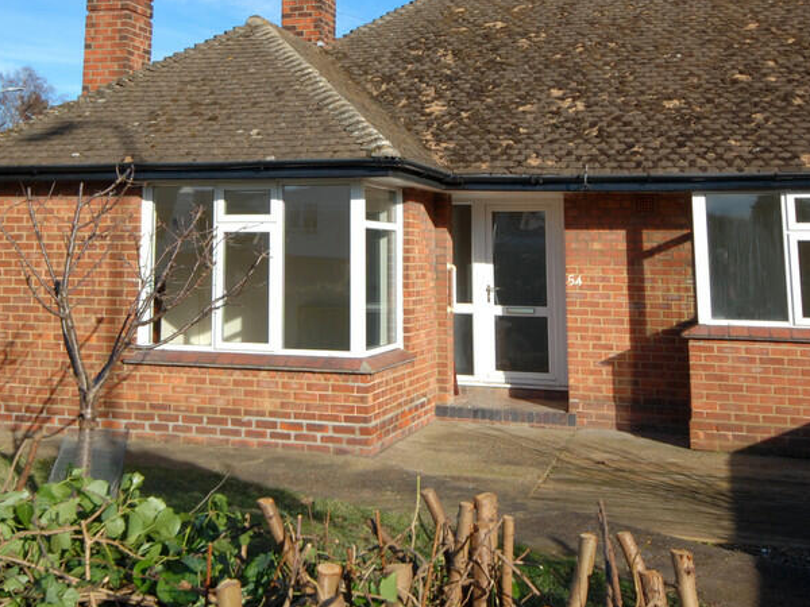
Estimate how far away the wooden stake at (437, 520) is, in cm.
298.7
